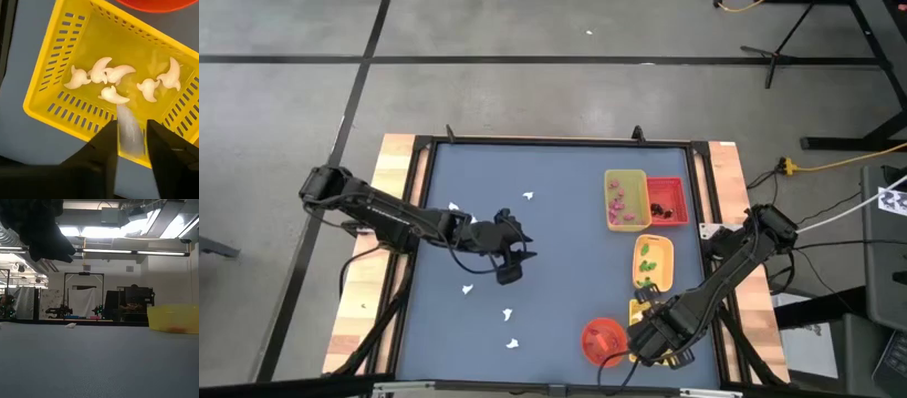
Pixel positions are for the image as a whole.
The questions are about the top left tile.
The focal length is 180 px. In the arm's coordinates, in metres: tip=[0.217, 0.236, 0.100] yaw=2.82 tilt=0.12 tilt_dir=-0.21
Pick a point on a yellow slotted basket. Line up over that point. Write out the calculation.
Yellow slotted basket: at (59, 61)
Spot straight below the gripper: (136, 84)
Error right in the image ~ -0.071 m
Error up in the image ~ 0.030 m
Image right, in the arm's axes = (cos(yaw), sin(yaw)) = (cos(2.82), sin(2.82)) = (-0.949, 0.316)
Image up, in the arm's axes = (-sin(yaw), cos(yaw)) = (-0.316, -0.949)
Move = error right * image right + error up * image up = -0.071 * (-0.949, 0.316) + 0.030 * (-0.316, -0.949) = (0.058, -0.051) m
Target = tip + move = (0.217, 0.236) + (0.058, -0.051) = (0.275, 0.185) m
Length of the move = sqrt(0.058**2 + (-0.051)**2) = 0.077 m
Lined up before moving (within 0.02 m)? 0.077 >= 0.02, so no
